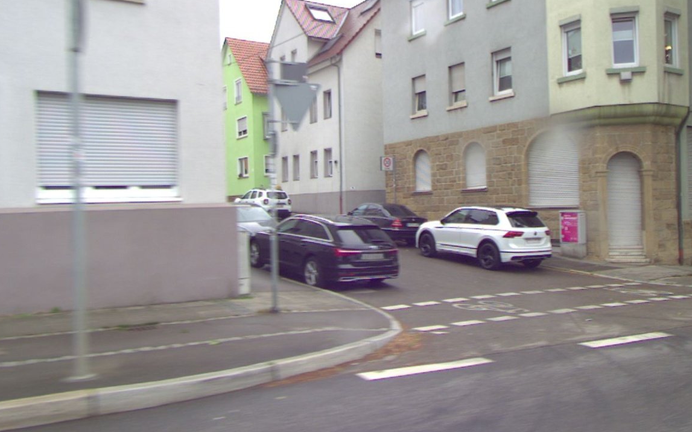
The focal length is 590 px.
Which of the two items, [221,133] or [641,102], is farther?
[641,102]

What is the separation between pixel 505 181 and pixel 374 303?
11880mm

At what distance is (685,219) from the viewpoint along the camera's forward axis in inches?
718

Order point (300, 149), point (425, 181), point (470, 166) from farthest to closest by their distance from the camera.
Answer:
point (300, 149) > point (425, 181) > point (470, 166)

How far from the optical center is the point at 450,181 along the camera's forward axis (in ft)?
76.4

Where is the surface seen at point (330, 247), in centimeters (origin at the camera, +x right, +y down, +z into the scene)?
(-33, 62, 1232)

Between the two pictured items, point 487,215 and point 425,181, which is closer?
point 487,215

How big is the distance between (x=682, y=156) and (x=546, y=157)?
408 cm

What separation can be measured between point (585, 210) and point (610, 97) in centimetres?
334

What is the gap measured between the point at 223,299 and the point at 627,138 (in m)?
13.1

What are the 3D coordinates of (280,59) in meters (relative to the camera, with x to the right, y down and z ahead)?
(-1.02, -2.33, 9.15)

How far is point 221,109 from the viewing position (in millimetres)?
10500

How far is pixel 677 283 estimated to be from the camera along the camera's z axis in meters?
12.9

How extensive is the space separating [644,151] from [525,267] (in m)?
5.25

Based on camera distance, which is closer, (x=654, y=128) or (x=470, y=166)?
(x=654, y=128)

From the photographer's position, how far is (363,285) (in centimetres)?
1257

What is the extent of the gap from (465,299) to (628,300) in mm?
2819

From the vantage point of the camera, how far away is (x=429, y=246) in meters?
18.2

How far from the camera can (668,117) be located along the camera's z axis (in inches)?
690

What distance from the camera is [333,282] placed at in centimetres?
1298

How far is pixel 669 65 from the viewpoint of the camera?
55.6 ft

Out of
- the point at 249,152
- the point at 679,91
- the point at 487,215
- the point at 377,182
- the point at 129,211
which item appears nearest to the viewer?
the point at 129,211

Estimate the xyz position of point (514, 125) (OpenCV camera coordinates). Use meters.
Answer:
(5.83, -3.01, 20.27)
